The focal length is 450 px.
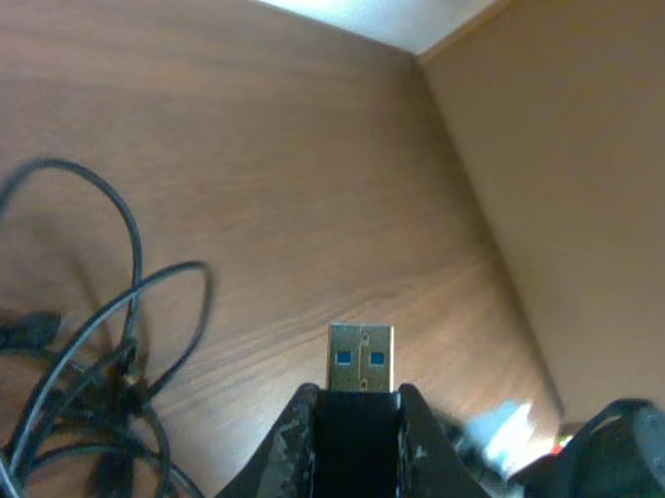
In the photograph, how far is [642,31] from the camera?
0.709 meters

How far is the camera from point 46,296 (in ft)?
1.007

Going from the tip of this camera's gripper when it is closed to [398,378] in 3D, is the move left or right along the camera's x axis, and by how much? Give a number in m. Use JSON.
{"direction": "right", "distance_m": 0.073}

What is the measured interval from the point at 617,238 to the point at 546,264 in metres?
0.136

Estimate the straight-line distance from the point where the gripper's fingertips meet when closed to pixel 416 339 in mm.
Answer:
510

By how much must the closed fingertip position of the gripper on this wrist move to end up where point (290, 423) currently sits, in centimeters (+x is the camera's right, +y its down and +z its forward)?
(-1.3, -0.5, -2.1)

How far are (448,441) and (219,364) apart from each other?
335 mm

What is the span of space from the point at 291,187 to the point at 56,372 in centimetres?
29.5

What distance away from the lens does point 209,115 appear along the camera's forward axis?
46.2 centimetres

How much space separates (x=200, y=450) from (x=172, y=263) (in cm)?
14.7

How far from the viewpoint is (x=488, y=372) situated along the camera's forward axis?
697 millimetres

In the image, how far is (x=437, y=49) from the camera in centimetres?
92.2

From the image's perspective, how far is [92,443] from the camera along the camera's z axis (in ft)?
0.972

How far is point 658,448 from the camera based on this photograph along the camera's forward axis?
226 millimetres

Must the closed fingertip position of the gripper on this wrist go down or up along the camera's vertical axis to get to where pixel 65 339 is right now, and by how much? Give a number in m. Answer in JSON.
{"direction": "down", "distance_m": 0.026}

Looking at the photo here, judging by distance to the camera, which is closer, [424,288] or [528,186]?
[424,288]

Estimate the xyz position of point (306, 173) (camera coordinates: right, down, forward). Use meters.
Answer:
(-0.030, -0.090, 0.541)

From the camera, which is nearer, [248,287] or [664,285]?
[248,287]

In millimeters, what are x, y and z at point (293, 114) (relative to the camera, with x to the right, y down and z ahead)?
(-48, -166, 559)

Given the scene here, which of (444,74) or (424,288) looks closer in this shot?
(424,288)

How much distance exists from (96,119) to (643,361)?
92.7cm

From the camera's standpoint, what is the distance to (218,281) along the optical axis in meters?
0.404

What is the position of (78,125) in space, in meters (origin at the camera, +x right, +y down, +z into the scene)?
(-0.196, -0.096, 0.362)

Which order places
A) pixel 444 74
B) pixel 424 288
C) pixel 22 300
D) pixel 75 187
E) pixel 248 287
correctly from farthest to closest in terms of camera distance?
pixel 444 74 > pixel 424 288 > pixel 248 287 > pixel 75 187 > pixel 22 300

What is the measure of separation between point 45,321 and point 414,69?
80.0 cm

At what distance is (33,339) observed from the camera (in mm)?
294

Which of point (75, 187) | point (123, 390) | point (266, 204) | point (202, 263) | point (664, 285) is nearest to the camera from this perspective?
point (123, 390)
